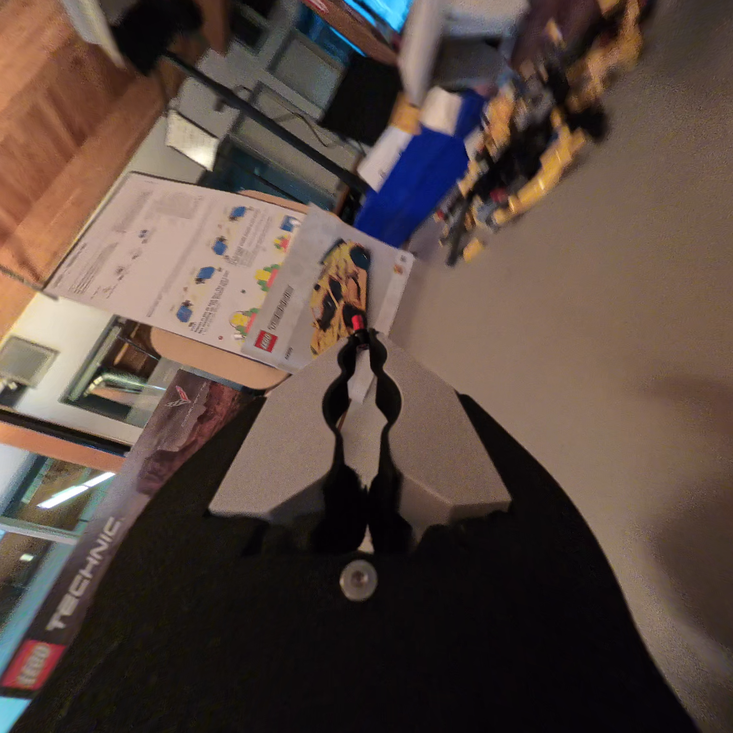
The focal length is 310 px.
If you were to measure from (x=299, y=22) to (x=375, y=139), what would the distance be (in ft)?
17.333

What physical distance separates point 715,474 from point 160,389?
4749mm

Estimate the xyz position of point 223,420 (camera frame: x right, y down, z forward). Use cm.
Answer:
(-21.7, 8.2, 46.5)

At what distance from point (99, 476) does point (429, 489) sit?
5.094m

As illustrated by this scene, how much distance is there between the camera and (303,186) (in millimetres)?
4426

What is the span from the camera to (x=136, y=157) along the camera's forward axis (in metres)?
3.485

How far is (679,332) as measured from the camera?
0.136 m

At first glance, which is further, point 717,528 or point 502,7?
point 502,7

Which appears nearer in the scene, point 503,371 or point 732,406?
point 732,406

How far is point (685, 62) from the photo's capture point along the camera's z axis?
19.0 centimetres

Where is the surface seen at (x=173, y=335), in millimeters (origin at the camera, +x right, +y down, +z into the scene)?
(-308, -49, 492)

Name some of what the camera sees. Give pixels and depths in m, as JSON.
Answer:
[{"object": "booklet", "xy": [341, 293], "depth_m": 0.485}]

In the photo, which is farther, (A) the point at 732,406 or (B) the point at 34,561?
(B) the point at 34,561

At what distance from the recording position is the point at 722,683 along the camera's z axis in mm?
91

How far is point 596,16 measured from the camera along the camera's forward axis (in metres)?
0.262

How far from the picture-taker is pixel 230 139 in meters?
4.089

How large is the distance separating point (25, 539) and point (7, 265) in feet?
8.657

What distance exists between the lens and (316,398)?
94mm
